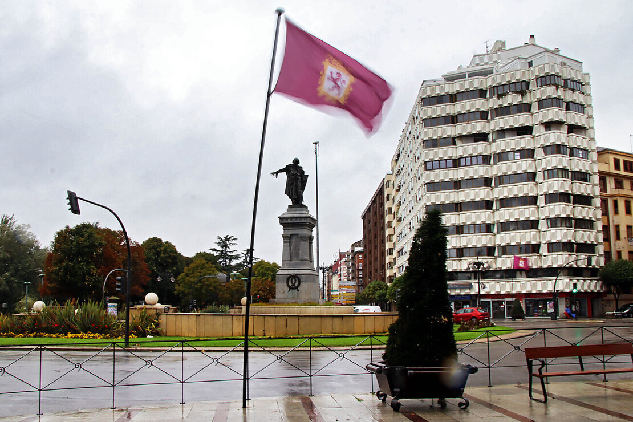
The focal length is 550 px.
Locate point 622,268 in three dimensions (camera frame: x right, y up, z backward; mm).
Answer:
(33604, -6295, -60250)

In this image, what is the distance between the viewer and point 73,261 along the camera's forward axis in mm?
58781

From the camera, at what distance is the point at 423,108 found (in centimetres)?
6919

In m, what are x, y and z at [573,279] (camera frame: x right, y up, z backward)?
(28.61, -7.65, -61.09)

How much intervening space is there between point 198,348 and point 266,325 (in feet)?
14.1

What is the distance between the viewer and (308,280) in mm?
28547

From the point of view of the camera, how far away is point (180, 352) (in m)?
20.8

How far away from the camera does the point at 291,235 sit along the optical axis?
1148 inches

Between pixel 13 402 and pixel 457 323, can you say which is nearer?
pixel 13 402

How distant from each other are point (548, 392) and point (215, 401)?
20.3 feet

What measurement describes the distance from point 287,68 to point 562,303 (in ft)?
200

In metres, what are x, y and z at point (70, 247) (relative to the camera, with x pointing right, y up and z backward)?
(-26.28, -3.87, -58.59)

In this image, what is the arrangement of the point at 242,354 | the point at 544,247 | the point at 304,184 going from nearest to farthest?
the point at 242,354, the point at 304,184, the point at 544,247

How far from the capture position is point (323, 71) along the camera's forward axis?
33.6 ft

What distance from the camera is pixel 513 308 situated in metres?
52.9

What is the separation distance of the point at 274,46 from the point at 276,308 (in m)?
18.8

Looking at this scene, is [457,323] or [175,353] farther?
[457,323]

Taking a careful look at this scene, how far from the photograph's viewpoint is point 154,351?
69.5ft

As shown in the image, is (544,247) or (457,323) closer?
(457,323)

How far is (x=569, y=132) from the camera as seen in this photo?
6438 centimetres

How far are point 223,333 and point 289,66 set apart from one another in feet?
59.2

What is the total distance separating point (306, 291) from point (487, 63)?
5420 cm

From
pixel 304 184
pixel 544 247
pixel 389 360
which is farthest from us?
pixel 544 247
